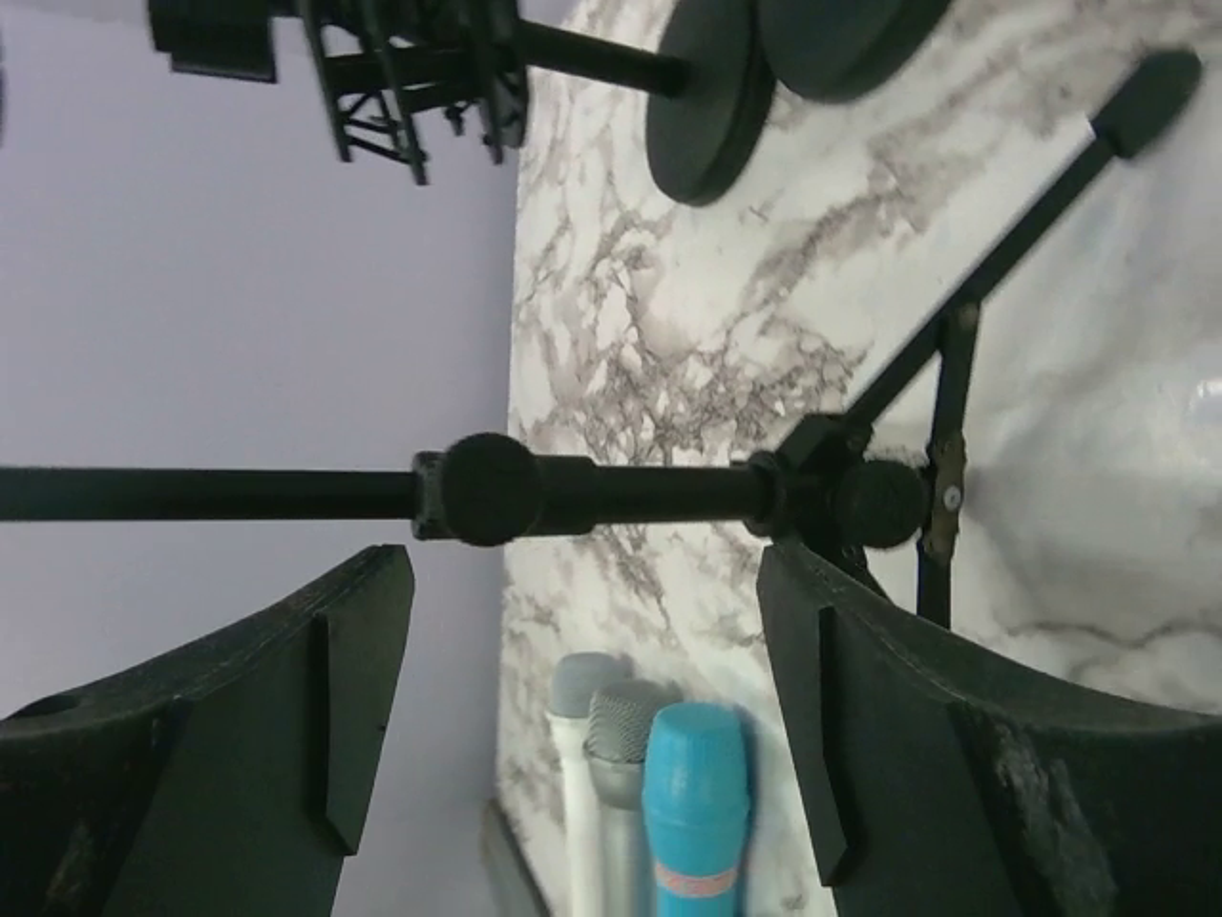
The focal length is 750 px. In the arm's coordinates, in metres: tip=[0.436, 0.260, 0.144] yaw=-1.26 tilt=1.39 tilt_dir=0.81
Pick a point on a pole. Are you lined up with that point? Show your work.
Pole: pixel (573, 493)
Spot straight below the gripper: (940, 563)
Offset right in the picture ≈ -0.009 m
Offset up in the picture ≈ 0.014 m
Picture right, in the arm's axes = (cos(yaw), sin(yaw)) = (cos(-1.26), sin(-1.26)) = (0.306, -0.952)
Picture up, in the arm's axes = (-sin(yaw), cos(yaw)) = (0.952, 0.306)
Move = offset right · picture right + offset up · picture up = -0.009 · (0.306, -0.952) + 0.014 · (0.952, 0.306) = (0.011, 0.013) m
Goal = tip + move = (0.436, 0.260) + (0.011, 0.013) = (0.447, 0.273) m
Distance to move = √(0.011² + 0.013²) = 0.017 m
Lined up (within 0.02 m)? 0.017 < 0.02, so yes
